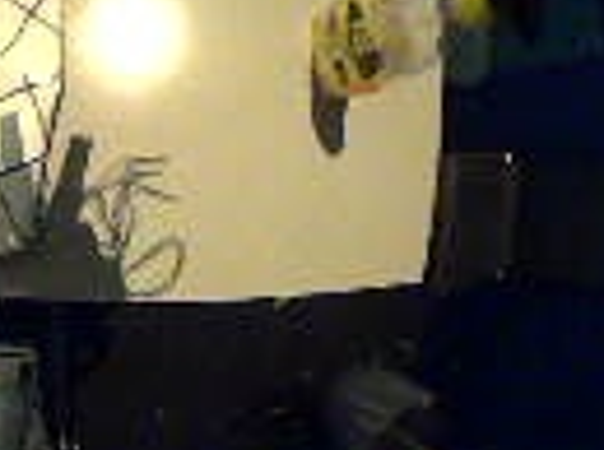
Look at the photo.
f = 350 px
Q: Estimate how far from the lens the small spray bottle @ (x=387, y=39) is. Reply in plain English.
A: Around 256 mm.
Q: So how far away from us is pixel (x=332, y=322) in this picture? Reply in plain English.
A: Depth: 1552 mm.
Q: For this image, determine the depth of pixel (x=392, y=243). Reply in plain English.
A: 429 mm, roughly.
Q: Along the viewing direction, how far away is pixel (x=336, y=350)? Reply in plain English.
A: Maybe 1595 mm.
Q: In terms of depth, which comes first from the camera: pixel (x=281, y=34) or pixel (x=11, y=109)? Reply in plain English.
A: Pixel (x=11, y=109), I think.
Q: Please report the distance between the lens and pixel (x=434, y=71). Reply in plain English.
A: Close to 434 mm.
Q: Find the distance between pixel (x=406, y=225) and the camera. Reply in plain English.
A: Approximately 437 mm.
